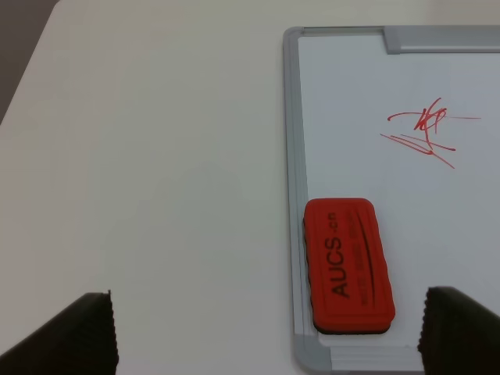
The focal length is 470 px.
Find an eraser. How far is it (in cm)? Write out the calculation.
Position in the image: (345, 266)
Edges: (308, 270), (385, 262)
Span in the image = √((385 − 308)² + (270 − 262)²) = 77 px
Real span ≈ 5.5 cm
Distance = focal length × real span / span in the image = 470 × 5.5 / 77 = 33.6 cm
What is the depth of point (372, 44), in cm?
52.6
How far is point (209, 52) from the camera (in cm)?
51.9
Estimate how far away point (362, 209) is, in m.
0.366
